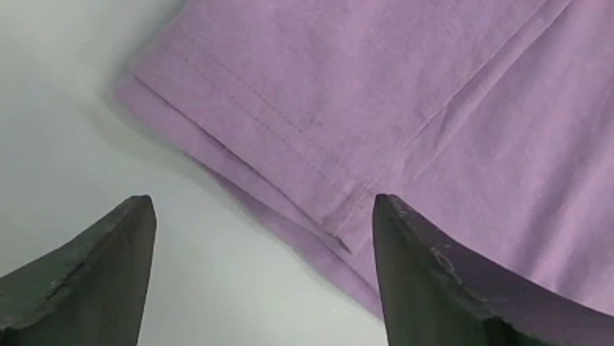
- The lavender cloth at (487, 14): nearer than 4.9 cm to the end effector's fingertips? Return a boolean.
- false
